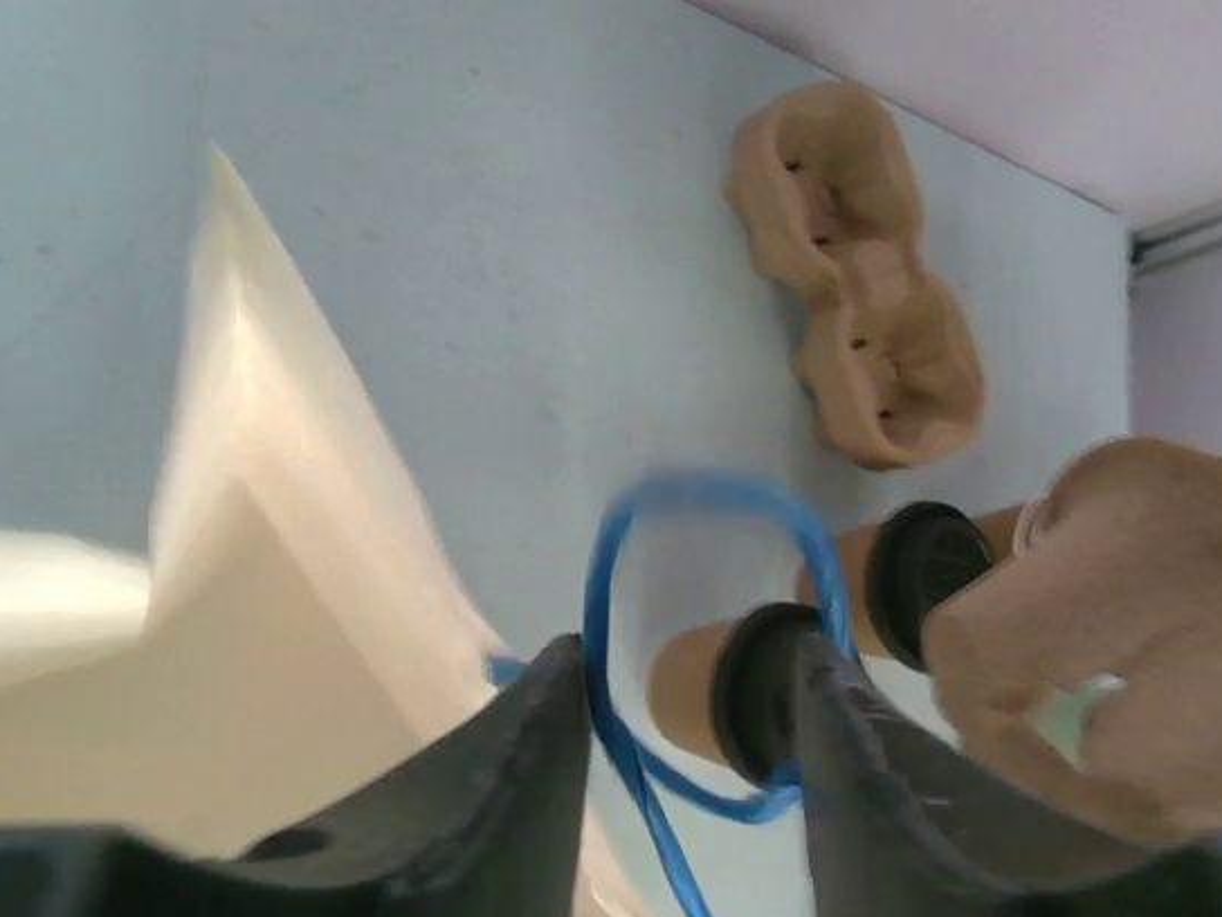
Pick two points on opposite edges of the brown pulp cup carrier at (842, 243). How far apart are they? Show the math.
True size ~ 21.2 cm
Edges: (787, 96), (925, 462)
Apparent size = sqrt((925 - 787)**2 + (462 - 96)**2) = 391 px
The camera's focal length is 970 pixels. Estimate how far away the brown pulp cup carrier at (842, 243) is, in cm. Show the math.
Distance from the camera = focal length * true size / apparent size = 970 * 21.2 / 391 = 52.6 cm
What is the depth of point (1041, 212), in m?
0.737
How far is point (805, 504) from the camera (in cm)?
58.3
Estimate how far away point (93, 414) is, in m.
0.389
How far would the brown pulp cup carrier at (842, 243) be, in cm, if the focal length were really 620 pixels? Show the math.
Distance from the camera = focal length * true size / apparent size = 620 * 21.2 / 391 = 33.6 cm
